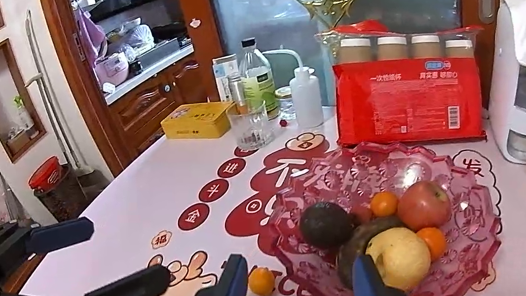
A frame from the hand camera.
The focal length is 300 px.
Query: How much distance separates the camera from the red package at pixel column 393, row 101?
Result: The distance from the camera to the red package at pixel column 393, row 101 is 19.4 inches.
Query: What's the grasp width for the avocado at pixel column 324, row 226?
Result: The physical width of the avocado at pixel column 324, row 226 comes out to 2.3 inches.
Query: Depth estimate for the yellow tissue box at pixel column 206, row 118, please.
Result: The yellow tissue box at pixel column 206, row 118 is at a depth of 26.4 inches.
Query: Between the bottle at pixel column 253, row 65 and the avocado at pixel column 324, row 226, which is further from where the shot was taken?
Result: In this photo, of the avocado at pixel column 324, row 226 and the bottle at pixel column 253, row 65, the more distant one is the bottle.
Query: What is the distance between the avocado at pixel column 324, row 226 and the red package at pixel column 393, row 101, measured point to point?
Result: The distance from the avocado at pixel column 324, row 226 to the red package at pixel column 393, row 101 is 11.1 inches.
